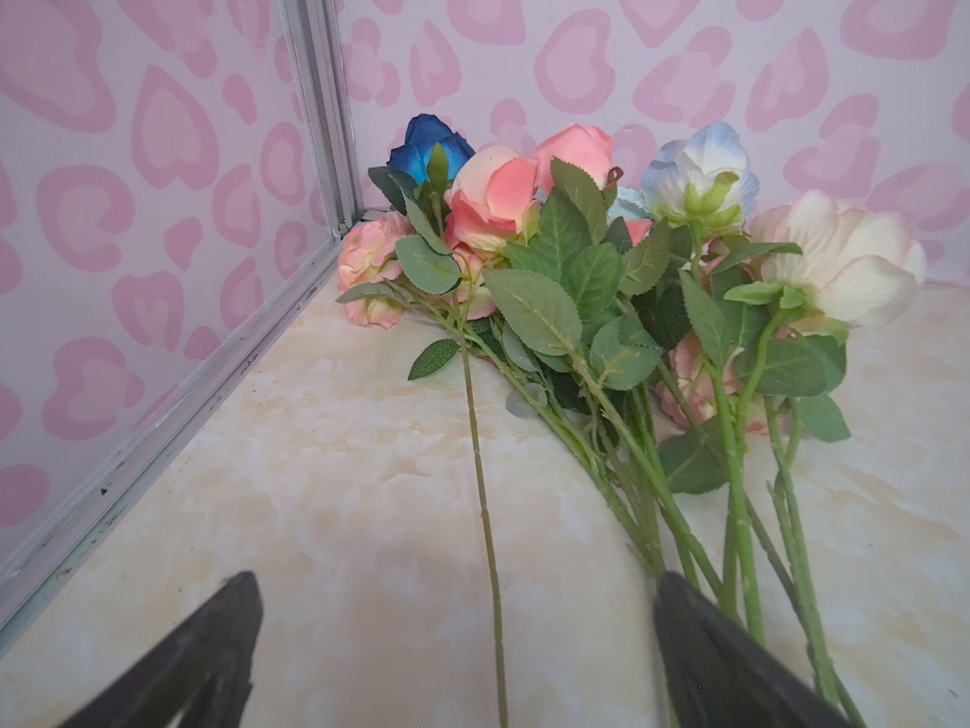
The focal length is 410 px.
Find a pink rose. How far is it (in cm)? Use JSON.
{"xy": [581, 145], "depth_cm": 26.2}
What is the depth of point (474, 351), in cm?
28.2
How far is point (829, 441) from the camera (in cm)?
22.4
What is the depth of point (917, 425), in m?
0.249
